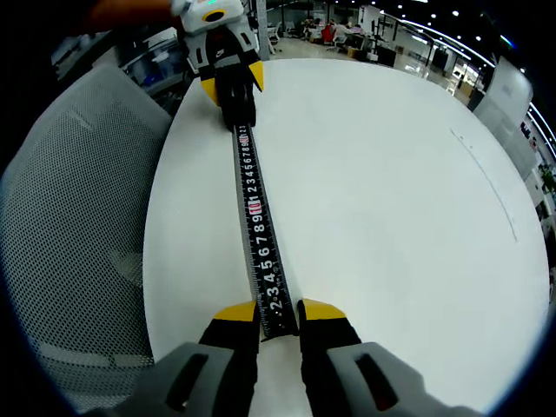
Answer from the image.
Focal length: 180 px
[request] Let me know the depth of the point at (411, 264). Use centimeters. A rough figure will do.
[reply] 13
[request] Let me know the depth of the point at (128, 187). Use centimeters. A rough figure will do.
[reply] 18
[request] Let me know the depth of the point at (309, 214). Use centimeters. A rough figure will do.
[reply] 16
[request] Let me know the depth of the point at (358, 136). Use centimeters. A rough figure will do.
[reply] 22
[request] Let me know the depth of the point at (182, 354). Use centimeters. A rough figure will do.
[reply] 4
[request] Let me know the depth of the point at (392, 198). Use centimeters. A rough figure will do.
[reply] 17
